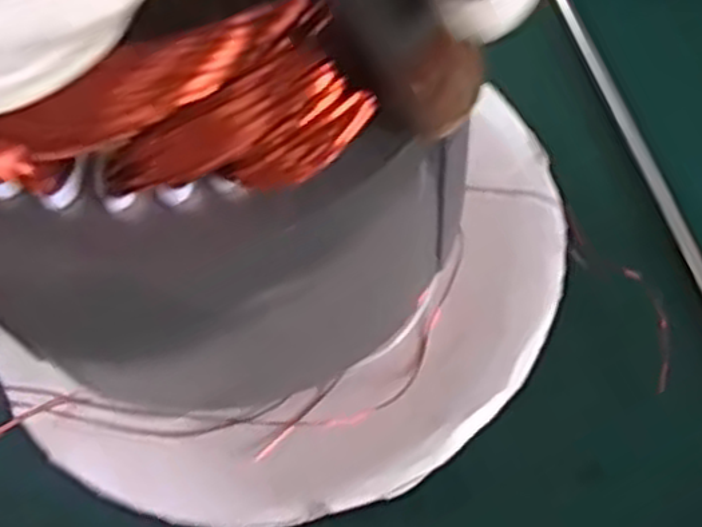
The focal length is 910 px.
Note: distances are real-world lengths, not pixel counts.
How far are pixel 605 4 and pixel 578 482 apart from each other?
0.672ft

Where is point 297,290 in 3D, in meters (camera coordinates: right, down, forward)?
(-0.017, 0.010, 0.329)

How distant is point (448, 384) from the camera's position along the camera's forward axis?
0.999ft

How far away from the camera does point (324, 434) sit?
0.30 meters

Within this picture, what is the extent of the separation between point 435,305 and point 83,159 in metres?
0.15

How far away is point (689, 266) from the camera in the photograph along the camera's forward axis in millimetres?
332

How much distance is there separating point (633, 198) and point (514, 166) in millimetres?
49

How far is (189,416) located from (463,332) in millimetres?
95

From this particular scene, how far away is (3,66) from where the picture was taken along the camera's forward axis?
114 mm

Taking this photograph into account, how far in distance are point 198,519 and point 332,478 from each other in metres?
0.04

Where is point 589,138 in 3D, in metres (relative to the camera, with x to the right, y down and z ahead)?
(0.094, -0.049, 0.346)

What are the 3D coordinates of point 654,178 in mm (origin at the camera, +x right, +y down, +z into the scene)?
(119, -34, 341)

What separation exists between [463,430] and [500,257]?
64 mm

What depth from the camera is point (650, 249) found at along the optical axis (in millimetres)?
334

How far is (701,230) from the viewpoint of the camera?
336mm

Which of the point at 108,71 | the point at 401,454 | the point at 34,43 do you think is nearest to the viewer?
the point at 34,43

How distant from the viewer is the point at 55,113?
175 mm

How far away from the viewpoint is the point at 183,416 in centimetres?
31.5

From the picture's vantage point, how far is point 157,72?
171mm

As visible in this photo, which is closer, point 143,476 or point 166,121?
point 166,121

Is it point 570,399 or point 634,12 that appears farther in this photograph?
point 634,12

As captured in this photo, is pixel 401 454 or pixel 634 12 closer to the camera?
pixel 401 454

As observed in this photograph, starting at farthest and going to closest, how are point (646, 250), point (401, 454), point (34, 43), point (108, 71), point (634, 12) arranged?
point (634, 12) → point (646, 250) → point (401, 454) → point (108, 71) → point (34, 43)
